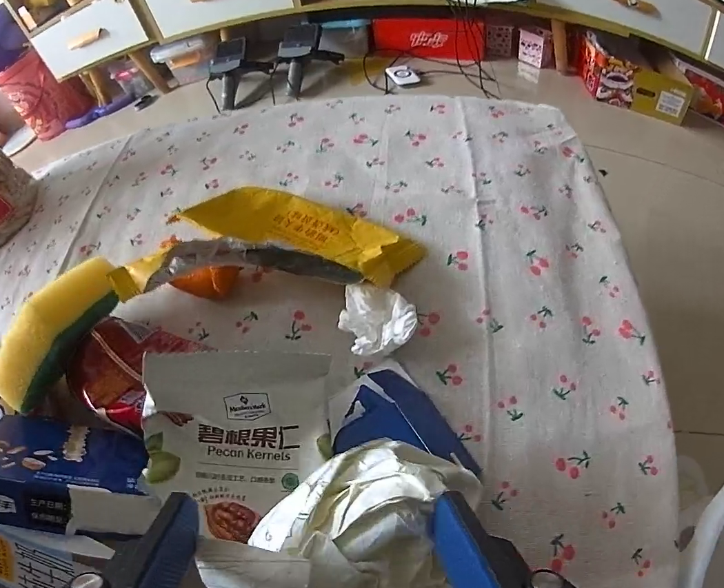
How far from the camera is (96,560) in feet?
0.368

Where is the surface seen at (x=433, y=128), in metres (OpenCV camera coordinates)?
(0.053, -0.122, 0.292)

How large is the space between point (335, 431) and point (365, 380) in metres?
0.027

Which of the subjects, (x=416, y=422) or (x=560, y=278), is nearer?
(x=416, y=422)

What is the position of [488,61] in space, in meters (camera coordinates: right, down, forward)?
(0.338, -0.627, 0.969)

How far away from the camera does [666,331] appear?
52.7 cm

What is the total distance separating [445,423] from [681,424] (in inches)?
19.86

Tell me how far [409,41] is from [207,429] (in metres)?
1.089

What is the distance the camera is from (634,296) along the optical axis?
0.702 ft

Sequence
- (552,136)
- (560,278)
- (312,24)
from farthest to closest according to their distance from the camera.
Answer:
(312,24), (552,136), (560,278)

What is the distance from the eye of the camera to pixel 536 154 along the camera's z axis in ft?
0.903

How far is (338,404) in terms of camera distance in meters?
0.171

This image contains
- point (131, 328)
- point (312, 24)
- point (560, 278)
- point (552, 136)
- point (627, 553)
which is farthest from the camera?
point (312, 24)

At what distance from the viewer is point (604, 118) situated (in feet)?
2.696

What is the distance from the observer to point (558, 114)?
0.311 metres

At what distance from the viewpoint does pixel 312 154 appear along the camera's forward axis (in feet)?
0.952

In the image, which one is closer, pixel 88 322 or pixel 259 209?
pixel 88 322

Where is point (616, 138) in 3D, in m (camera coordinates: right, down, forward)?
(0.557, -0.373, 0.777)

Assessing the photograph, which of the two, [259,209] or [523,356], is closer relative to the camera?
[523,356]

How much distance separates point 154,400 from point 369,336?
0.097 meters

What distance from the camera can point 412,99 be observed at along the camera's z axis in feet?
1.029

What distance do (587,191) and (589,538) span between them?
8.57 inches

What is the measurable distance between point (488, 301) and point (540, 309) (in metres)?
0.028
